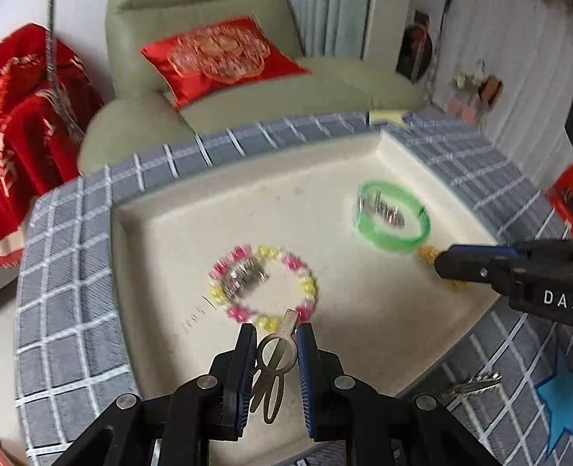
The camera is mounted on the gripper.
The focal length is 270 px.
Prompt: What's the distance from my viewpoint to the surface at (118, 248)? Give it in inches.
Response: 6.6 inches, roughly.

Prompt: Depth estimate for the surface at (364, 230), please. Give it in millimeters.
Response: Close to 209 millimeters.

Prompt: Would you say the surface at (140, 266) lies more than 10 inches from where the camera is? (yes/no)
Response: No

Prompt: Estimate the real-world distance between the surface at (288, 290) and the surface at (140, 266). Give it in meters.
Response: Just about 0.115 meters.

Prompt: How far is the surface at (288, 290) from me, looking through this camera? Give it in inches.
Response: Approximately 7.0 inches.

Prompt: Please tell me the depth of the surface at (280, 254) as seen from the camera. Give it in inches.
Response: Maybe 7.6 inches.

